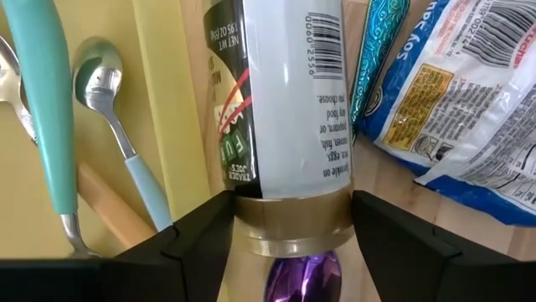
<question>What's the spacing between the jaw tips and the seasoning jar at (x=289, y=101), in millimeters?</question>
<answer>41 mm</answer>
